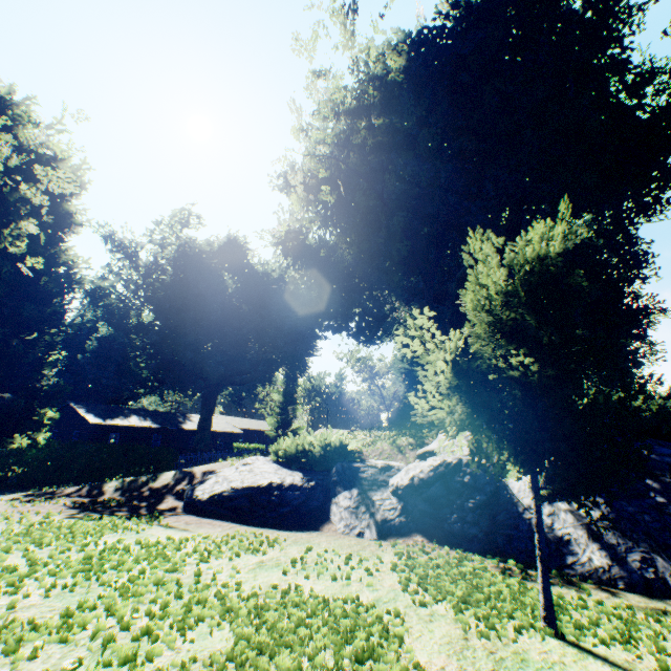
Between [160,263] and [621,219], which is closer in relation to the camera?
[621,219]

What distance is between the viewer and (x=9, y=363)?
771 inches

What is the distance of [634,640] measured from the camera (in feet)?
11.9

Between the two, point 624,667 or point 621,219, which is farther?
point 621,219

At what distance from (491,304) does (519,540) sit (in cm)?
493

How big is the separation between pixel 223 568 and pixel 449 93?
2167 centimetres

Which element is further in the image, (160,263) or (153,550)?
(160,263)

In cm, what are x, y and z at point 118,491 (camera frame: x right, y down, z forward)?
(-672, 483, 1041)

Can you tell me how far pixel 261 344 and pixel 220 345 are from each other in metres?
4.80

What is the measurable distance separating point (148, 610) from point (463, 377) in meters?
4.50

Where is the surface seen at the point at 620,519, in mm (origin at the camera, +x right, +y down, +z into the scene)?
(4852, 3136, 5719)

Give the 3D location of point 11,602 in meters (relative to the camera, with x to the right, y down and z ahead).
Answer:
(-3.70, 3.05, 3.83)

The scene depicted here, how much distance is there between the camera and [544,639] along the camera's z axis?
11.9ft

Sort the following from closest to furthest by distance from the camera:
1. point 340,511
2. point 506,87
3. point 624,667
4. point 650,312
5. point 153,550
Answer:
1. point 624,667
2. point 153,550
3. point 340,511
4. point 506,87
5. point 650,312

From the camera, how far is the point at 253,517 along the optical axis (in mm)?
8078

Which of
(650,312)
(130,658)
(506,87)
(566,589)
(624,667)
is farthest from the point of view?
(650,312)

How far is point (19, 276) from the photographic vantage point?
70.4ft

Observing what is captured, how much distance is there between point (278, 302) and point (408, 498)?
95.1 feet

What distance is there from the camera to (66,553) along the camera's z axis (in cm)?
550

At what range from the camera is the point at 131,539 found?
636 cm

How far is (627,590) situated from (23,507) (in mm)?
12672

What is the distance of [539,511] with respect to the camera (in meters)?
4.07

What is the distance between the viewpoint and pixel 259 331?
36.4m
